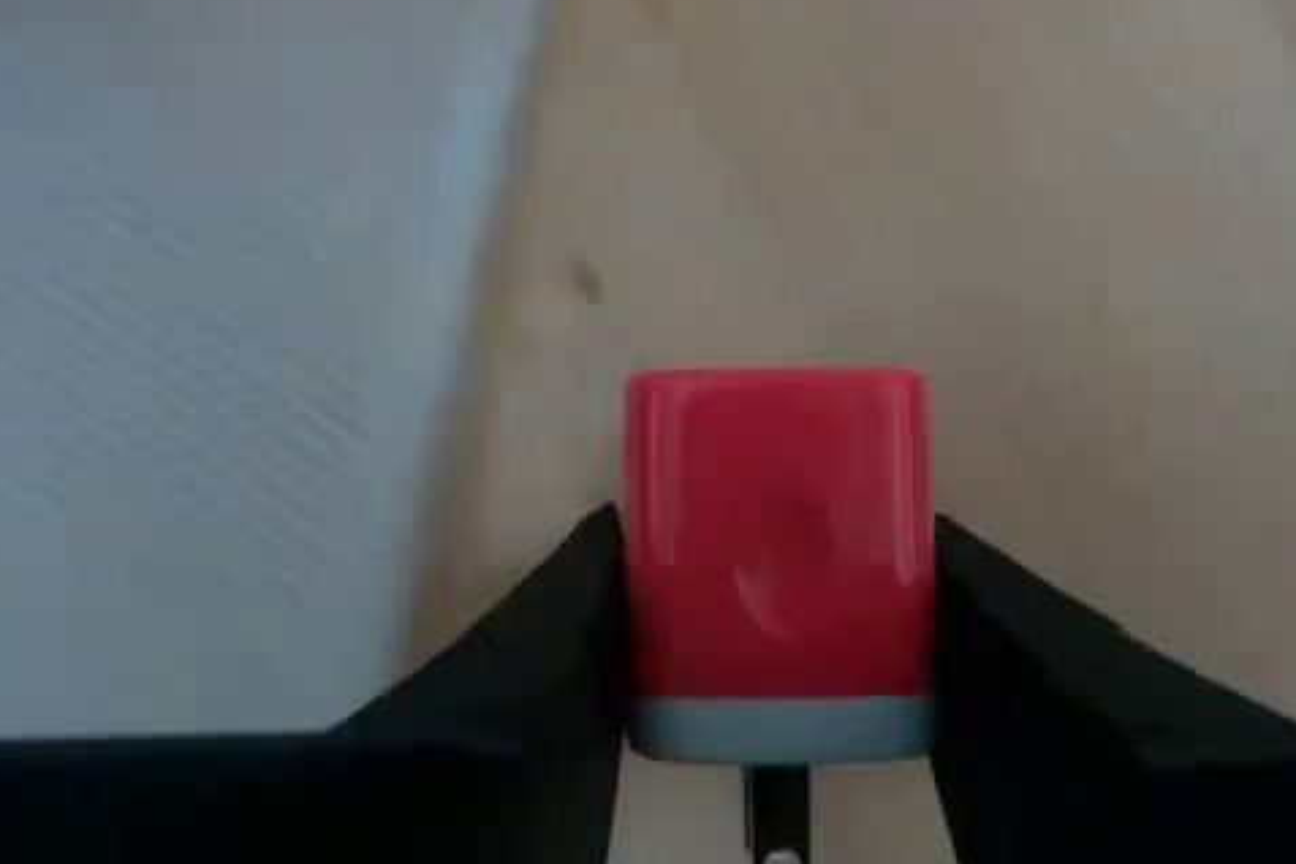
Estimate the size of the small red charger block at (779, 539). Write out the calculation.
Physical size ≈ 3.9 cm
Opposite edges: (779, 370), (779, 762)
Size in pixels = 762 - 370 = 392 px
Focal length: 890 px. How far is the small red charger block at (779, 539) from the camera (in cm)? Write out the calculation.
Depth = focal length × physical size / size in pixels = 890 × 3.9 / 392 = 8.9 cm
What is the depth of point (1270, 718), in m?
0.06
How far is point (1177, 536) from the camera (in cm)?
13.3
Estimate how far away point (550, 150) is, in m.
0.14
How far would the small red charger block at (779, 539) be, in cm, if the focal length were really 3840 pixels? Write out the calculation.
Depth = focal length × physical size / size in pixels = 3840 × 3.9 / 392 = 38.2 cm
